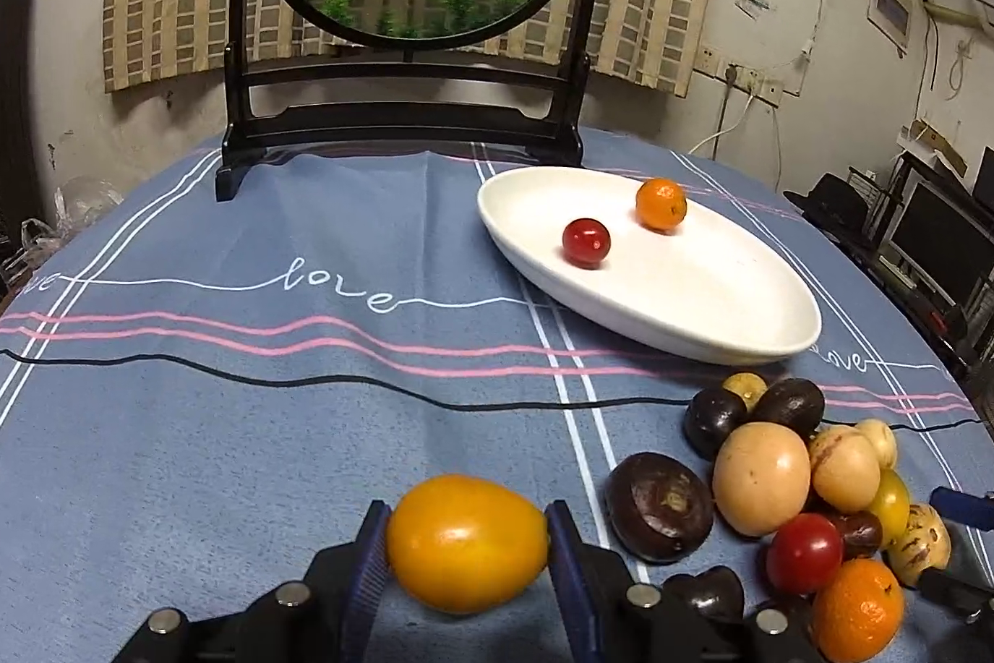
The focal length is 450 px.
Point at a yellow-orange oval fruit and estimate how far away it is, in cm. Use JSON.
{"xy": [466, 544], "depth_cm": 10.0}
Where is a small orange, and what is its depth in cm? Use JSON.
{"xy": [661, 205], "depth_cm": 31.4}
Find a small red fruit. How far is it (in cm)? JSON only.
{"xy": [587, 243], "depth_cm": 25.2}
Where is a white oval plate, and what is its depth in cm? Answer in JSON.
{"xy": [718, 321], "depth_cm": 25.0}
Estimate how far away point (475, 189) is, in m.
0.358
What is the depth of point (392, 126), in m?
0.382
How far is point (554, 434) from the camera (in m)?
0.179
